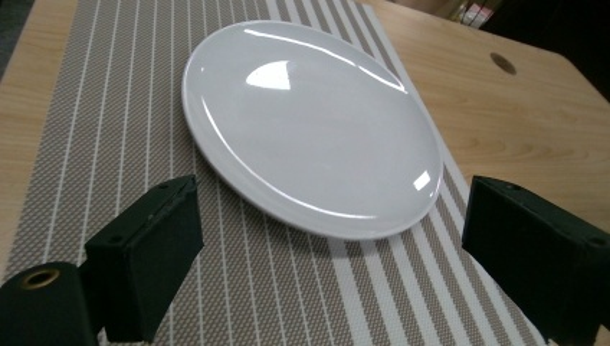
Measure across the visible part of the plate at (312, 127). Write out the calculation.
Real size ≈ 19.3 cm
Edges: (186, 67), (437, 193)
Size in the image = sqrt((437 - 186)^2 + (193 - 67)^2) = 281 px
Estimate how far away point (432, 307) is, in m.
0.19
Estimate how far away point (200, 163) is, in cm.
18.8
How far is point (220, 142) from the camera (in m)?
0.19
